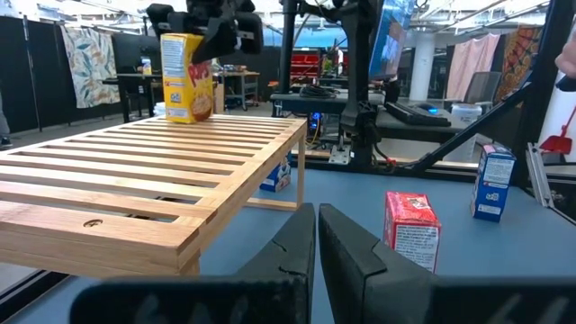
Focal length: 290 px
In the real world, the longest dimension of the blue box at (x=497, y=157) is about 13 cm.
Along the camera's viewing axis, the yellow cereal box at (x=186, y=76) is 41 cm out.
The camera depth at the blue box at (x=497, y=157) is 49 cm.
